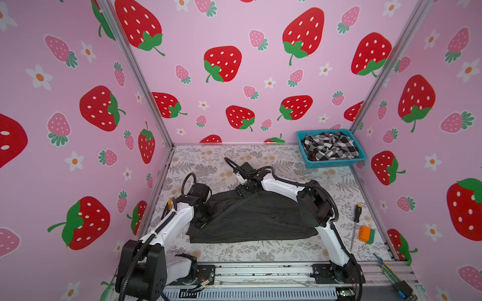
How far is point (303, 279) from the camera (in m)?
0.748
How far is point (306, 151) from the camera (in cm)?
111.2
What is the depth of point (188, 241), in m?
0.841
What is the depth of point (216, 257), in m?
0.801
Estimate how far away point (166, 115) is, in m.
1.093
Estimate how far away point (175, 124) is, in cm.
113.5
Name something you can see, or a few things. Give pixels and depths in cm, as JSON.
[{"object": "teal plastic basket", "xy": [300, 134], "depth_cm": 115.8}, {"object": "aluminium base rail frame", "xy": [301, 281], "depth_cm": 74.5}, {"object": "black white checkered shirt", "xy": [319, 147], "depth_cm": 107.9}]
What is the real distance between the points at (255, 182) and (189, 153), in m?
0.624
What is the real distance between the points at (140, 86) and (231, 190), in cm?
70.6
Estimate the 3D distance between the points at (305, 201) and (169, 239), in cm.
39.8
